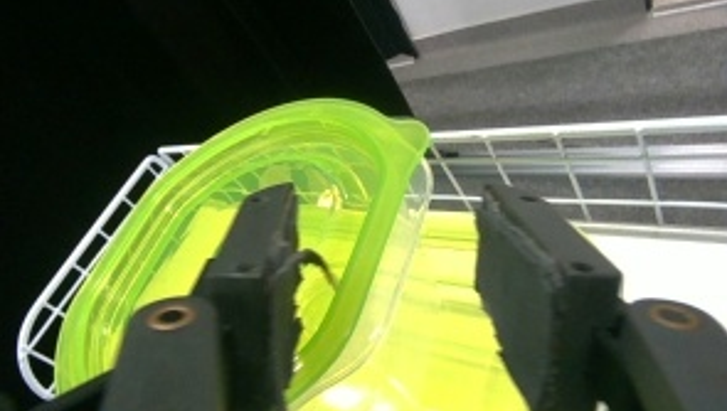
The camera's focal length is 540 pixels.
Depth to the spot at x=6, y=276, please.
Approx. 105.7 cm
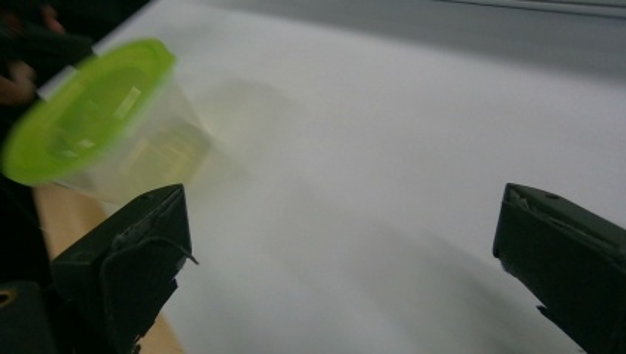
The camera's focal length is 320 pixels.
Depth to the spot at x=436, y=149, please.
Approx. 15.4 cm
